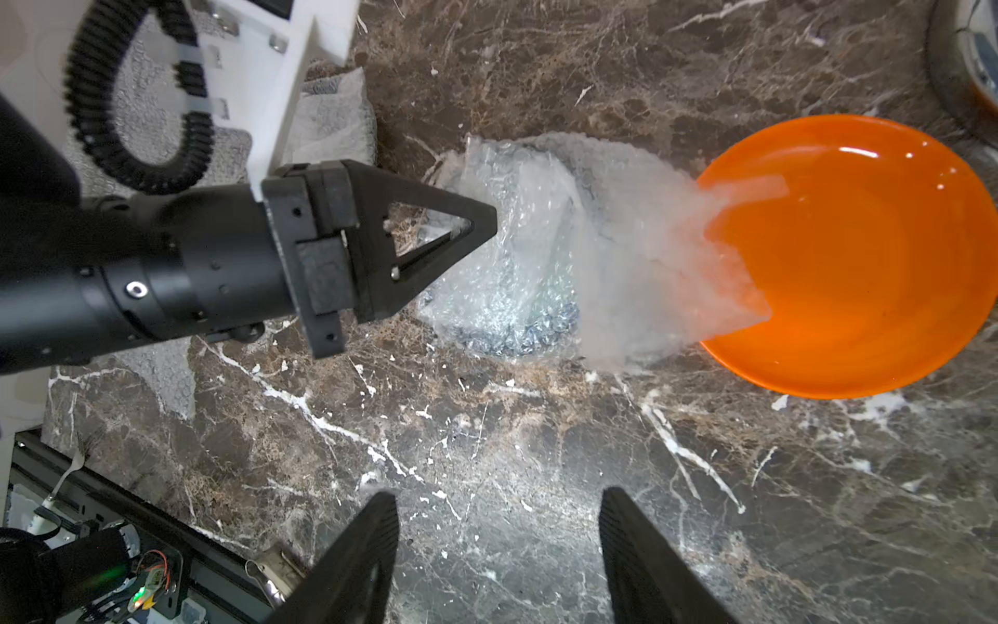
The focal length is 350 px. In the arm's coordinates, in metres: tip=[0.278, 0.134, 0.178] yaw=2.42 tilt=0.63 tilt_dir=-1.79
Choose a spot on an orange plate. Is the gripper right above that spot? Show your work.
Orange plate: at (871, 254)
Where the gripper would land: (576, 404)
Error right in the picture ~ 0.171 m
Error up in the picture ~ 0.092 m
Picture right, in the arm's axes = (cos(yaw), sin(yaw)) = (cos(2.42), sin(2.42)) = (-0.751, 0.661)
Picture up, in the arm's axes = (-sin(yaw), cos(yaw)) = (-0.661, -0.751)
Move = error right * picture right + error up * picture up = 0.171 * (-0.751, 0.661) + 0.092 * (-0.661, -0.751) = (-0.189, 0.044) m
Target = tip + move = (0.278, 0.134) + (-0.189, 0.044) = (0.089, 0.178) m
Length of the move = sqrt((-0.189)**2 + 0.044**2) = 0.194 m
Lined up (within 0.02 m)? 0.194 >= 0.02, so no
